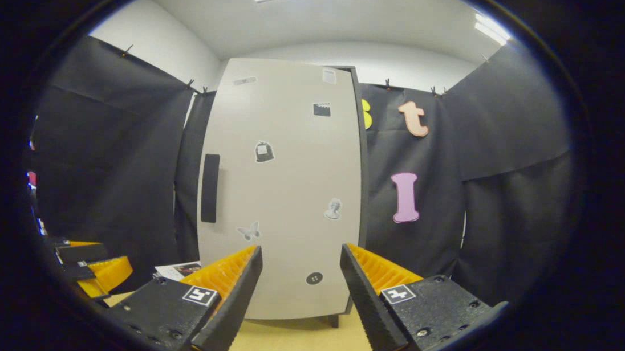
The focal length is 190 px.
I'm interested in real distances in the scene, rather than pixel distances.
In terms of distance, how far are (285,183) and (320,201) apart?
0.257 feet

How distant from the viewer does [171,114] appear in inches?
30.29

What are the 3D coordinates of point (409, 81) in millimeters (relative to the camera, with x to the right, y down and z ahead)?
(762, -810, 1090)

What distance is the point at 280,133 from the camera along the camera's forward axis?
347mm

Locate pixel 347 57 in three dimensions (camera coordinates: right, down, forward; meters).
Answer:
(0.329, -1.156, 1.251)

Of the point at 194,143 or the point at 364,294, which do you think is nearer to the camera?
the point at 364,294

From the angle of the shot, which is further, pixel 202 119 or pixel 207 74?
pixel 207 74

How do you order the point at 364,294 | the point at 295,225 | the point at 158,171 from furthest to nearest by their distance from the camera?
the point at 158,171
the point at 295,225
the point at 364,294

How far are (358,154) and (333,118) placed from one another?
107 mm

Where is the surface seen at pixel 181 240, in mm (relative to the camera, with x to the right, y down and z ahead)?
(-748, 434, 794)

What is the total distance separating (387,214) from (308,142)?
0.718 metres

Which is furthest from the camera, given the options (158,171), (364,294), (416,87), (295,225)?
(416,87)

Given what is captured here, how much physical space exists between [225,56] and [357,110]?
2.037 meters

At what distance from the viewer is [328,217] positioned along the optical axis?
13.71 inches

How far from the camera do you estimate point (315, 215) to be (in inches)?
13.47

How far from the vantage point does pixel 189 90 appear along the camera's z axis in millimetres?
876

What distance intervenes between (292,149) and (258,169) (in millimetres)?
80

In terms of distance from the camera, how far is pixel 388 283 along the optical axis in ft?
0.269

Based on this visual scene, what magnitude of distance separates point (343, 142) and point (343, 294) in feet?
1.274

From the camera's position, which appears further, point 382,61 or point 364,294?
point 382,61

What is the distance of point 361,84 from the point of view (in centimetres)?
102.7

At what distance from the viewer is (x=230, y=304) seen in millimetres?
62

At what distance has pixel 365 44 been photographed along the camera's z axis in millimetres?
1252
